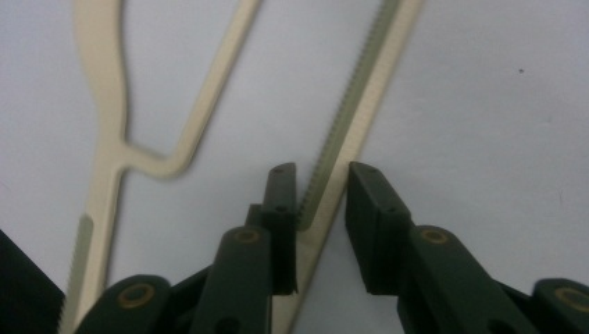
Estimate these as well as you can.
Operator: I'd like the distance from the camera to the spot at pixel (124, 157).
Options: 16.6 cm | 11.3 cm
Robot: 11.3 cm
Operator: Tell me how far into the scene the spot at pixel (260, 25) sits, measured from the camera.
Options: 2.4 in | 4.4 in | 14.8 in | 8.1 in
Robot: 4.4 in
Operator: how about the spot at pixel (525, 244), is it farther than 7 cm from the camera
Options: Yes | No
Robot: Yes
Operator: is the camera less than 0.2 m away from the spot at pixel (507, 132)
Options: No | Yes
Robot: Yes
